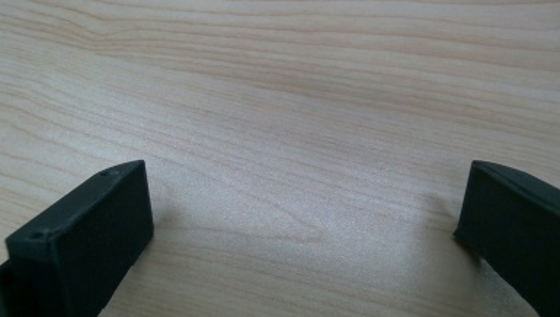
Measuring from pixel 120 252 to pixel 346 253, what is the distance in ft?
0.201

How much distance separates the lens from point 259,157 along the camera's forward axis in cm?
10.8

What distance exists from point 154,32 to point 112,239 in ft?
0.323

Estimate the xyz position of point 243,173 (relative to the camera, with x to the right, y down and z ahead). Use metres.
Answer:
(-0.012, 0.005, 0.106)

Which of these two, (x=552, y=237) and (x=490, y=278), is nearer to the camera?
(x=552, y=237)

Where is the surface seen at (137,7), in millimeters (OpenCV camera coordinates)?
(-64, -68, 140)

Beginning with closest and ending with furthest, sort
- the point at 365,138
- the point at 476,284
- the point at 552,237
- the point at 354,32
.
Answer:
1. the point at 552,237
2. the point at 476,284
3. the point at 365,138
4. the point at 354,32

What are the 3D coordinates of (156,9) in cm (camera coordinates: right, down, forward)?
(-5.5, -6.7, 13.9)

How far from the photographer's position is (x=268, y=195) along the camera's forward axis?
102 millimetres

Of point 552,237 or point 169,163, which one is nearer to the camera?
point 552,237

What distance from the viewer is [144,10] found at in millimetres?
139

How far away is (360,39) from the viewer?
0.131 metres

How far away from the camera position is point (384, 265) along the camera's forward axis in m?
0.093

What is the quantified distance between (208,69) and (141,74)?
26 mm

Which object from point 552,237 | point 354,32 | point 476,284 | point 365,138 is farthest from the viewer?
point 354,32

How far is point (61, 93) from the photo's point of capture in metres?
0.120

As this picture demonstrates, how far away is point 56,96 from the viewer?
119 millimetres

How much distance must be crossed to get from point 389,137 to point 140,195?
0.082m

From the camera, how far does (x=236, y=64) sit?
0.126 m

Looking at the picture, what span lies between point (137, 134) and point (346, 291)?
87 millimetres

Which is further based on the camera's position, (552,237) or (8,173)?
(8,173)

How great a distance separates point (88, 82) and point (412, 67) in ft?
0.420

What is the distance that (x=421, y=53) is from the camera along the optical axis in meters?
0.129
